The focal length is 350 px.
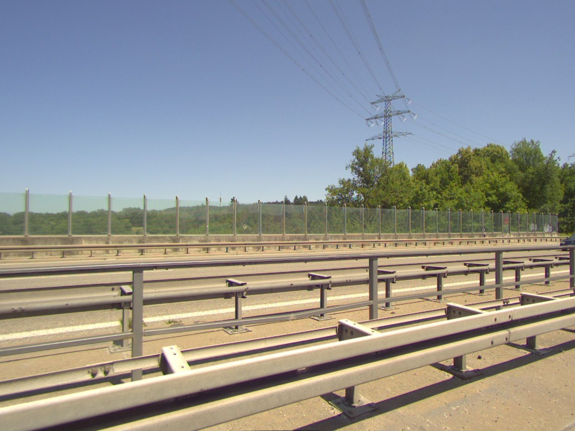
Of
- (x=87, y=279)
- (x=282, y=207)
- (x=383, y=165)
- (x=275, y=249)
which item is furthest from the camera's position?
(x=383, y=165)

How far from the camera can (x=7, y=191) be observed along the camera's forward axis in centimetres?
1873

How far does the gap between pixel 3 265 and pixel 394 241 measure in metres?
27.6

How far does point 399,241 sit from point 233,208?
1688 centimetres

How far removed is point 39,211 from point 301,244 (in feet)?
56.2

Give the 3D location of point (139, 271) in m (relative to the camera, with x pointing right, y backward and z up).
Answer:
(-5.09, -12.17, -1.86)

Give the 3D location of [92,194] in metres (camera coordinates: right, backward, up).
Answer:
(-11.43, -20.74, 1.15)

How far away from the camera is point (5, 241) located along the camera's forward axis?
18.5m

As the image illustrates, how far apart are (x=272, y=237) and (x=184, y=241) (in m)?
7.05

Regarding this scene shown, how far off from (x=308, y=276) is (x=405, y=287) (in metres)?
4.14

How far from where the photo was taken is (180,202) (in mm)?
23498

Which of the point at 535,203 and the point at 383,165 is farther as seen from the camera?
the point at 383,165

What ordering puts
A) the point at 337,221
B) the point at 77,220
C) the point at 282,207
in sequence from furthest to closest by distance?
the point at 337,221, the point at 282,207, the point at 77,220

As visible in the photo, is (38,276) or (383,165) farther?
(383,165)

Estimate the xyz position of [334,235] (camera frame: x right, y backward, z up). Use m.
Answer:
(3.92, -29.53, -1.64)

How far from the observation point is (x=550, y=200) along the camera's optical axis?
52238mm

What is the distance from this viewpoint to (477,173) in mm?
59971

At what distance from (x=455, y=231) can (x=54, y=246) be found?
35.8 meters

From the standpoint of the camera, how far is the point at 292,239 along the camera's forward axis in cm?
2596

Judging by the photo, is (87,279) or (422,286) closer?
(422,286)

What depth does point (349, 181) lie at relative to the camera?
60.0m

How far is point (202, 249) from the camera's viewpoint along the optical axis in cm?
2356

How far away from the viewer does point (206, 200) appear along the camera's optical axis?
24.2 meters
